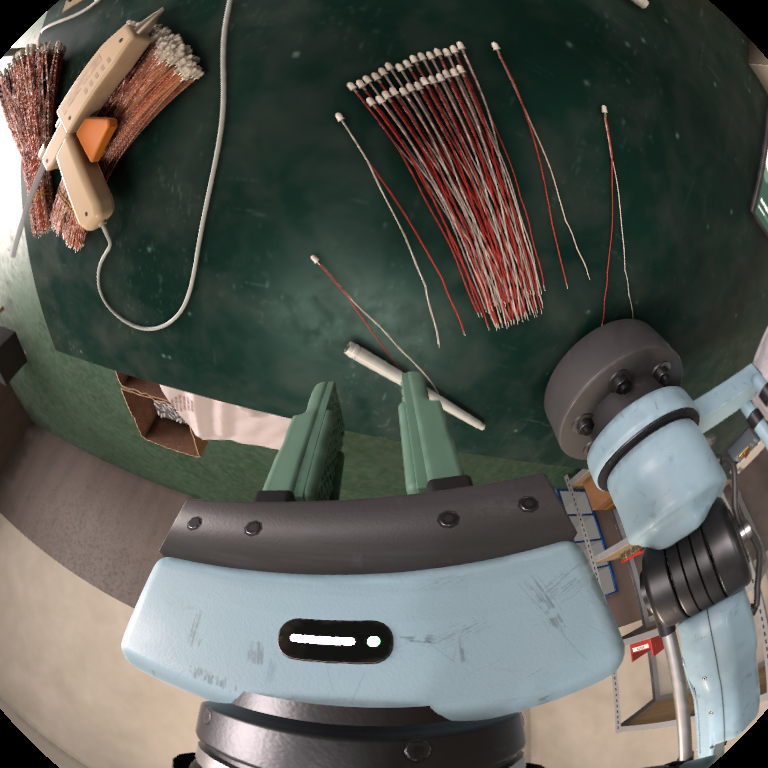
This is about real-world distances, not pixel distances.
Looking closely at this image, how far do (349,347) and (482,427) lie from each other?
0.162 meters

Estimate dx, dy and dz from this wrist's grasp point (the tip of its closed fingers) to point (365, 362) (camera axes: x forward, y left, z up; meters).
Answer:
(0.091, 0.009, 0.026)

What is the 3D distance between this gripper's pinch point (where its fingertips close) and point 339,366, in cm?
11.8

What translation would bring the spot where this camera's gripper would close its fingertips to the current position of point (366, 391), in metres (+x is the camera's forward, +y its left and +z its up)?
(0.129, 0.010, 0.002)

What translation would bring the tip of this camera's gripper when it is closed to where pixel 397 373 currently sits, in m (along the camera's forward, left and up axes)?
(0.102, -0.018, 0.018)

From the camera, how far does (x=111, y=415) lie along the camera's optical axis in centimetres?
151.5

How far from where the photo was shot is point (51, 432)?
1.834 metres

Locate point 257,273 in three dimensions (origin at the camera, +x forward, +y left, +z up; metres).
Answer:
(0.206, 0.096, 0.084)

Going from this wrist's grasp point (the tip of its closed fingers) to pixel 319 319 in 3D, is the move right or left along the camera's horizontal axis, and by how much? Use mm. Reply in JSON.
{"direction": "left", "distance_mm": 45}

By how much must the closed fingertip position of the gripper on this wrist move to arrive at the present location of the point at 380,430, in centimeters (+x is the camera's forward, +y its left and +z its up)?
(16.5, -0.3, -4.1)

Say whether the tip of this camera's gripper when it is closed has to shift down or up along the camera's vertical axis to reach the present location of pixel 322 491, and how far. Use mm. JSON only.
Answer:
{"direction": "down", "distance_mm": 29}

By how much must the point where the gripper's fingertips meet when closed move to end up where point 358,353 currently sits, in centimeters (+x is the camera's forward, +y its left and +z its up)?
(8.7, 1.4, 3.3)

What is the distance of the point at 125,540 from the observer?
1622 mm

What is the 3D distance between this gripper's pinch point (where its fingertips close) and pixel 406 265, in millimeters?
107

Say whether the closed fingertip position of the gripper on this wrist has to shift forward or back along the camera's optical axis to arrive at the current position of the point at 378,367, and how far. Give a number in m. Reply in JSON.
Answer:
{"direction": "forward", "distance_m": 0.095}

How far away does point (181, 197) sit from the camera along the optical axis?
16.0cm

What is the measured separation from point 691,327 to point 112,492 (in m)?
3.418

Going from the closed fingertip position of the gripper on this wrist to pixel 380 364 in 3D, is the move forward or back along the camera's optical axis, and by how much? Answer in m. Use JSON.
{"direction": "forward", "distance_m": 0.095}

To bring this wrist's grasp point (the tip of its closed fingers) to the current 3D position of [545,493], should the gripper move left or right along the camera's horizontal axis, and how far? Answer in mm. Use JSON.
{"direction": "right", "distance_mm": 42}
